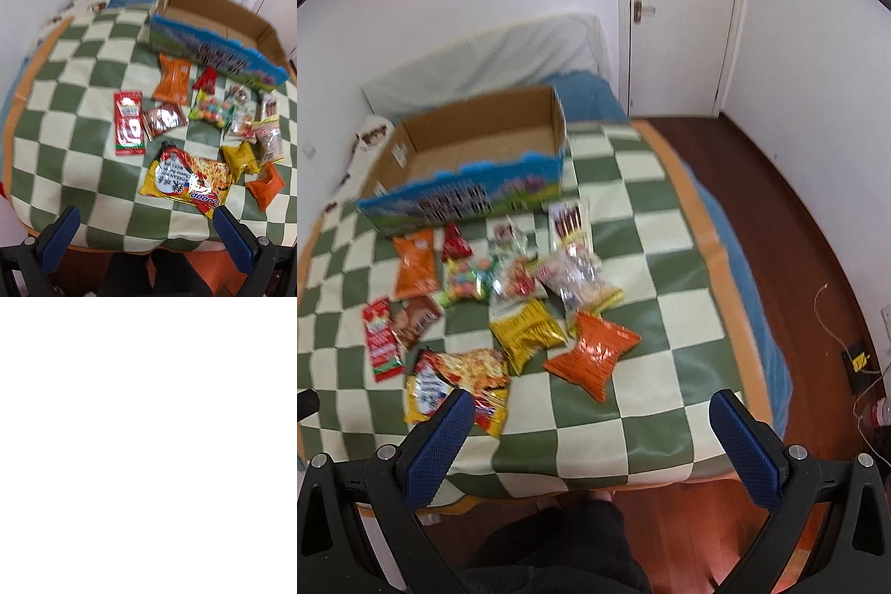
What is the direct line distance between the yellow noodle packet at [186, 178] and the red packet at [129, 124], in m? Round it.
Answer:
0.14 m
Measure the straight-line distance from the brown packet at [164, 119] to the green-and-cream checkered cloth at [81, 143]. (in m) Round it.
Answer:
0.15 m
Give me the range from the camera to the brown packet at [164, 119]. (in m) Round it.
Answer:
0.28 m
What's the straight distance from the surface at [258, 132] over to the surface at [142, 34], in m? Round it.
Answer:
0.33 m
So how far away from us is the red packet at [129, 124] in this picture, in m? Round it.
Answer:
0.28 m
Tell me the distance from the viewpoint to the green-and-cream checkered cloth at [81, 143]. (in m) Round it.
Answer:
0.27 m
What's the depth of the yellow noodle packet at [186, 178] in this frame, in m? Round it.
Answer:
0.28 m
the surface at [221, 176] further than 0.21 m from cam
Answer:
yes
